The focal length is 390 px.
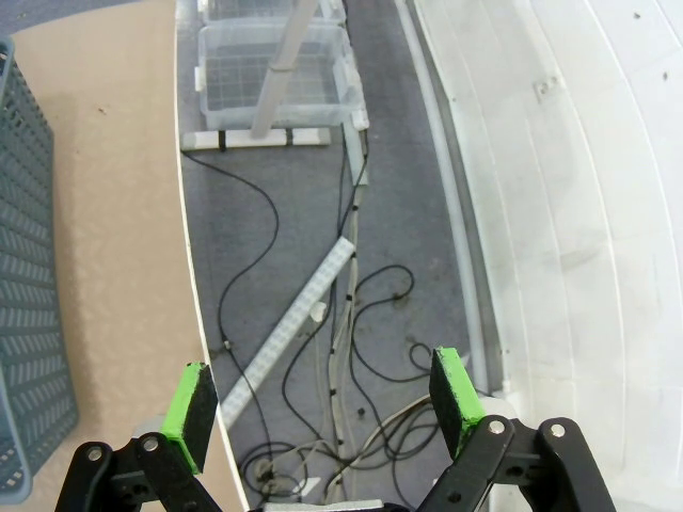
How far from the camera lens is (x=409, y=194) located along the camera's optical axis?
1392 mm

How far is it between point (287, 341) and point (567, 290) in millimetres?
870

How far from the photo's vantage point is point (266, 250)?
120.8 cm

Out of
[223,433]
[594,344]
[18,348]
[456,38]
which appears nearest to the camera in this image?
[18,348]

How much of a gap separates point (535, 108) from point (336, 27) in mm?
762

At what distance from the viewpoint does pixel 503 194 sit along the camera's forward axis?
123.1cm

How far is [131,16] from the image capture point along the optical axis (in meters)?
0.305

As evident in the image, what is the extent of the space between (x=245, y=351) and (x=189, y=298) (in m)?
0.892

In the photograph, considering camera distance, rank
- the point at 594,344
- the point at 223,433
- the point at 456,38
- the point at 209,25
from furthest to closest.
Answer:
the point at 456,38
the point at 209,25
the point at 594,344
the point at 223,433

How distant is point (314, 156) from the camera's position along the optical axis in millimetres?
1302

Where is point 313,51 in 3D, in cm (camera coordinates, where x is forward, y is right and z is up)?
(131.8, -10.7, 82.0)

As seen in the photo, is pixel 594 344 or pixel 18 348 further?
pixel 594 344

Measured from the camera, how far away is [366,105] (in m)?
1.396

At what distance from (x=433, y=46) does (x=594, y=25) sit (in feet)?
2.602

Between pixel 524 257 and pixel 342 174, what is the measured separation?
26.81 inches

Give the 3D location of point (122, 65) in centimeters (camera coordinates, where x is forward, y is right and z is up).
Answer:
(29.9, -21.3, 19.6)

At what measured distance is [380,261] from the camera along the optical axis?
1320mm

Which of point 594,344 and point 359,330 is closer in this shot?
point 594,344

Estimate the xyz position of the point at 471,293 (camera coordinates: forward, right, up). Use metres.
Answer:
(1.390, 0.483, -0.099)

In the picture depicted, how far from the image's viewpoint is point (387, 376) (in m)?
1.272

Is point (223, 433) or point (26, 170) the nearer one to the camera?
point (26, 170)

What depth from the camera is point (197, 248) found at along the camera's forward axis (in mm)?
1146

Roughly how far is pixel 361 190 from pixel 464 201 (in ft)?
1.308
